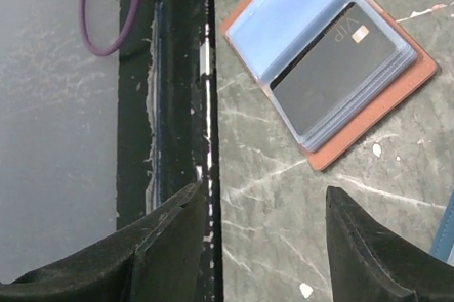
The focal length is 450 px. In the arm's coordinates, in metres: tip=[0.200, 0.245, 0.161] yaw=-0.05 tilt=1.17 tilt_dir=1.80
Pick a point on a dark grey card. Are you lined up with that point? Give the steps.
Dark grey card: at (336, 70)
Where the gripper would land if lowered straight down: (406, 216)
Offset right in the picture: about -0.037 m
Offset up in the picture: about 0.097 m
Picture right, in the arm's axes = (cos(yaw), sin(yaw)) = (cos(-0.05), sin(-0.05)) = (0.999, -0.050)
Picture up, in the arm's axes = (-sin(yaw), cos(yaw)) = (0.050, 0.999)
Move = offset right * picture right + offset up * picture up = -0.037 * (0.999, -0.050) + 0.097 * (0.050, 0.999) = (-0.032, 0.099) m
Target = tip + move = (0.200, 0.245) + (-0.032, 0.099) = (0.168, 0.344) m
Length of the move = sqrt((-0.032)^2 + 0.099^2) = 0.104 m
Lined up (within 0.02 m)? 0.104 >= 0.02, so no
